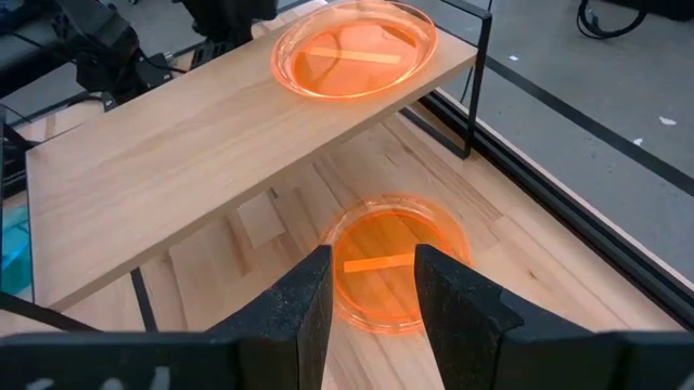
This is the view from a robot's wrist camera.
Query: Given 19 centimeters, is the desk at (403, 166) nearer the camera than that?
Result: No
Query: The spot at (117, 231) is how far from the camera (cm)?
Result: I'd estimate 26 centimeters.
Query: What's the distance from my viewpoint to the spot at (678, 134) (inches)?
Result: 52 inches from the camera.
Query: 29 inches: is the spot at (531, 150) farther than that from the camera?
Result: Yes
